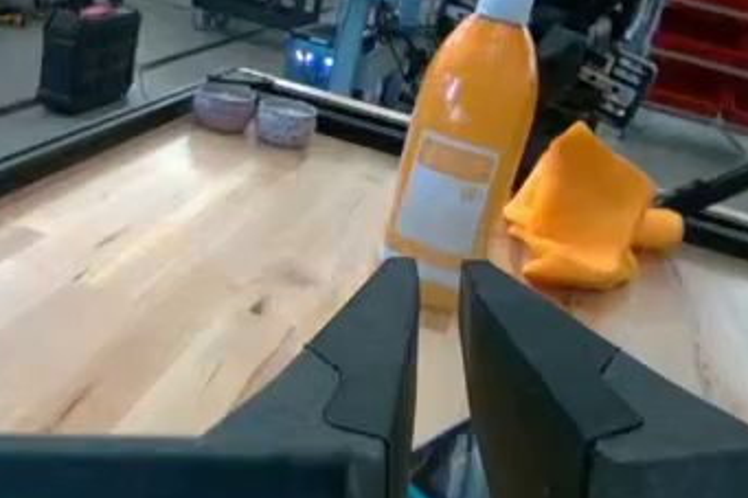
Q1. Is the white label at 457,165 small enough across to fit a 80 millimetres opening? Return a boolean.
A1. true

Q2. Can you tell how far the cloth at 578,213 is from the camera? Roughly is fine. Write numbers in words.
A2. six hundred twenty-four millimetres

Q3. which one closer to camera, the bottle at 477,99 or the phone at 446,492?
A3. the phone

